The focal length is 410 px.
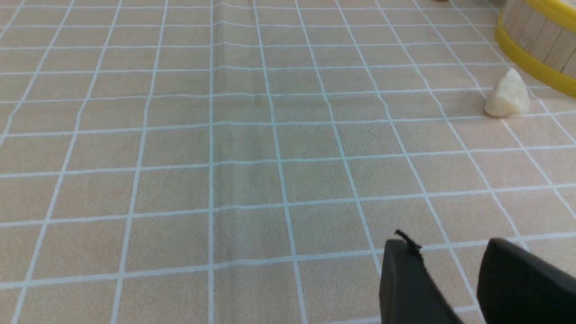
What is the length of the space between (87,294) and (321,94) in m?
0.230

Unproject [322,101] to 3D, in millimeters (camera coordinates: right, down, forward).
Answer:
(27, -55, 342)

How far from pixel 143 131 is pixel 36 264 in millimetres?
115

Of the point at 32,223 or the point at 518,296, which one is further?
the point at 32,223

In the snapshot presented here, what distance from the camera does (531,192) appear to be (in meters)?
0.287

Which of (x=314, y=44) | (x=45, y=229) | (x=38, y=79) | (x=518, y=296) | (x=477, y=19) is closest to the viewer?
(x=518, y=296)

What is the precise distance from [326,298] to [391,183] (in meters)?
0.100

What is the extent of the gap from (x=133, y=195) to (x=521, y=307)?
0.223 m

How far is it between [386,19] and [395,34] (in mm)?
35

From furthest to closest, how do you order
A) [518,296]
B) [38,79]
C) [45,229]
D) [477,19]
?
[477,19] → [38,79] → [45,229] → [518,296]

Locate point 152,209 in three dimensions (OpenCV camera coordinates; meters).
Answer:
(-0.085, 0.026, 0.250)

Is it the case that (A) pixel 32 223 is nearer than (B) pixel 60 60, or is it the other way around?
(A) pixel 32 223

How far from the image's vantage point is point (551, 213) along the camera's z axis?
274 millimetres

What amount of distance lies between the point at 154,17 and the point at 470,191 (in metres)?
0.342

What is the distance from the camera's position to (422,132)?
0.324 meters

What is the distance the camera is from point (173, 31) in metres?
0.401

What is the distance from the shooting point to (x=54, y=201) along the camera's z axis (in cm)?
24.9

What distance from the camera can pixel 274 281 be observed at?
8.77 inches

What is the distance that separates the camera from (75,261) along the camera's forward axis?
0.222 metres

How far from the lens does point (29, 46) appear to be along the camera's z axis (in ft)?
1.194

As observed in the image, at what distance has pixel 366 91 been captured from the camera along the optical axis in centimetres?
35.8

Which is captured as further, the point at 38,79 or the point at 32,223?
the point at 38,79

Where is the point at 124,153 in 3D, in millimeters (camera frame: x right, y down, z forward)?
(-115, -9, 282)
